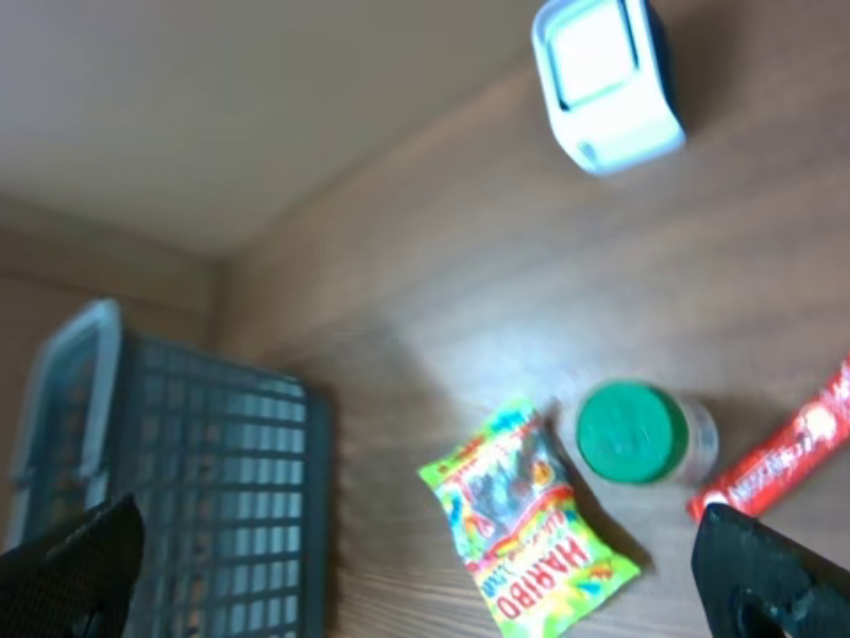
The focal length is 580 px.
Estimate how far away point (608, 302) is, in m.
0.48
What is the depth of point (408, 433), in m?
0.61
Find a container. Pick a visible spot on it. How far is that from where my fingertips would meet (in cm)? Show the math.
Where the fingertips would meet: at (416, 528), depth ≈ 9.5 cm
Container: at (645, 427), depth ≈ 35.2 cm
Forward = object depth - fingertip depth = 35.2 - 9.5 = 25.7 cm
Right of the fingertips ≈ 14.0 cm
Down from the fingertips ≈ 3.3 cm
Straight-line distance = √(forward² + right² + down²) = √(25.7² + 14.0² + 3.3²) = 29.5 cm
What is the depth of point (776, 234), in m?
0.40
